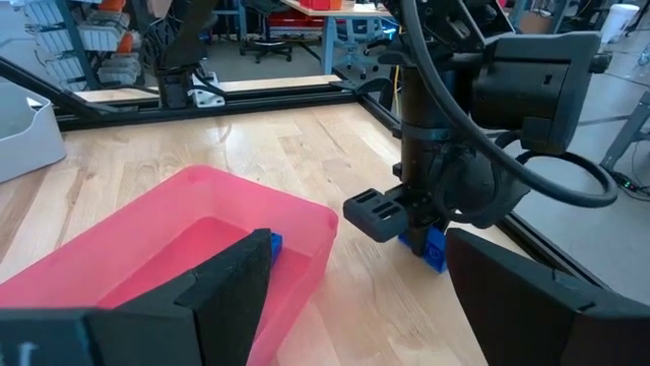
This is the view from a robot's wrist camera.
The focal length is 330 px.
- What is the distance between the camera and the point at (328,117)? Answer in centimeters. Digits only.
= 64.0
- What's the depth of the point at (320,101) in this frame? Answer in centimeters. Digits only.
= 68.2
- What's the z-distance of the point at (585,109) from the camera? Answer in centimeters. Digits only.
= 314.9
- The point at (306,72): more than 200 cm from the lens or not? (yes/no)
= yes
